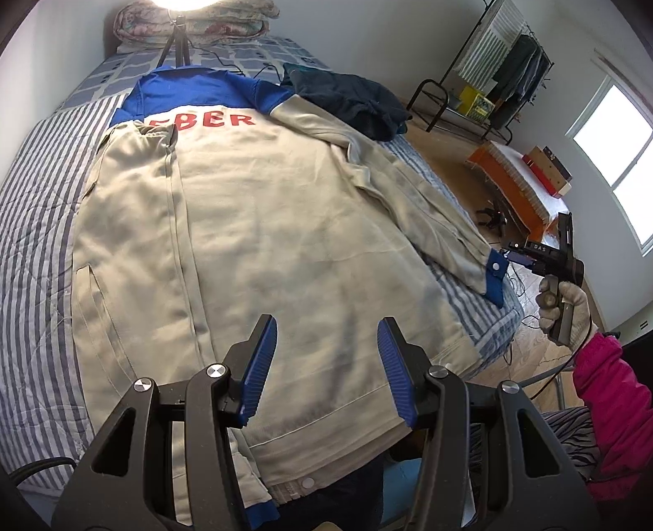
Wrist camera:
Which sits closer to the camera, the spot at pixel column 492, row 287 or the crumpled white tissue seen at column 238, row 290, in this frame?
Not in this picture
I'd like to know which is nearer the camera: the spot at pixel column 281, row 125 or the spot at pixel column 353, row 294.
The spot at pixel column 353, row 294
